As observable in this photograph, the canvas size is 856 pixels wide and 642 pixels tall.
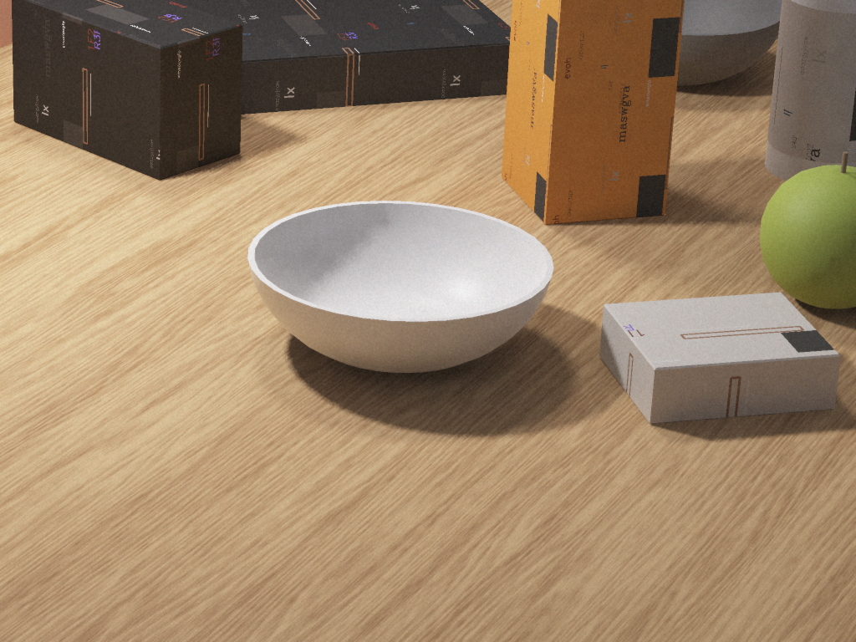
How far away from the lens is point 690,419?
3.829 ft

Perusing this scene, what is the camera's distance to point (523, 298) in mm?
1175

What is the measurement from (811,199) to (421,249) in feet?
0.61

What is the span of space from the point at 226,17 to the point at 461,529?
570mm

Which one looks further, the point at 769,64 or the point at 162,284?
the point at 769,64

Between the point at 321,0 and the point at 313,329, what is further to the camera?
the point at 321,0

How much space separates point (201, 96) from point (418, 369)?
290 millimetres

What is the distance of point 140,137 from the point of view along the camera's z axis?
1.40 metres

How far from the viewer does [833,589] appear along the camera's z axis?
1038 mm

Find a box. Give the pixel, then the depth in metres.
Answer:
(129, 80), 1.393 metres

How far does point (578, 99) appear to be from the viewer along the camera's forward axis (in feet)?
4.41

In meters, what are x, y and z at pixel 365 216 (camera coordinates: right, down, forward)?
(-0.030, -0.050, 1.269)

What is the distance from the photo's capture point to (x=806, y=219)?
1253mm

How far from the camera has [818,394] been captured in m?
1.18

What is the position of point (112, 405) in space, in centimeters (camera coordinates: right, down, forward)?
(-13.8, 3.7, 115.6)

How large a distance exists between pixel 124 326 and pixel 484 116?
35.3cm

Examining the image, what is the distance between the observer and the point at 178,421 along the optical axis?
114.4cm

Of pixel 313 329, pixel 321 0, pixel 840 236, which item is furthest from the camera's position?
pixel 321 0
